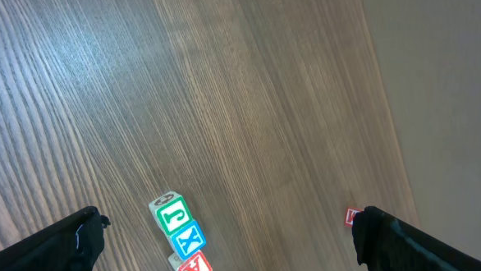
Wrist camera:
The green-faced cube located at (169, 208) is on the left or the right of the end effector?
left
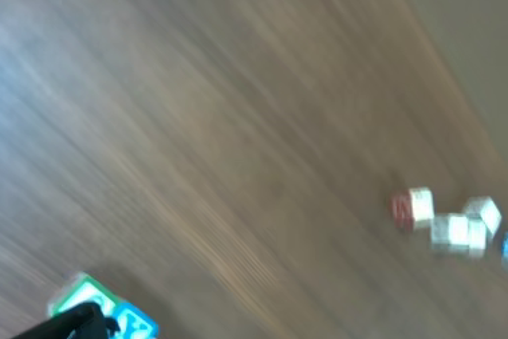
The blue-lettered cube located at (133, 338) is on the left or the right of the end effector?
left
